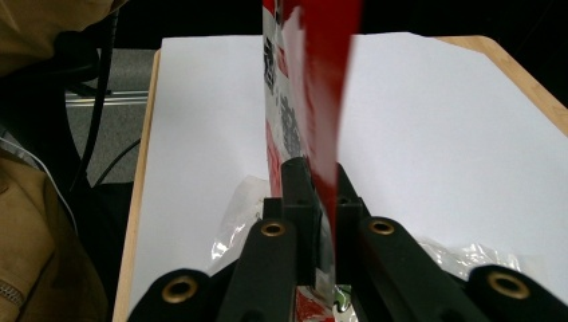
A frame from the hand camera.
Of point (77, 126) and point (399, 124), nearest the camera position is point (399, 124).
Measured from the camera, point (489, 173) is 0.321 m away.
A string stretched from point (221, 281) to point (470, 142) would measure 0.374 m.
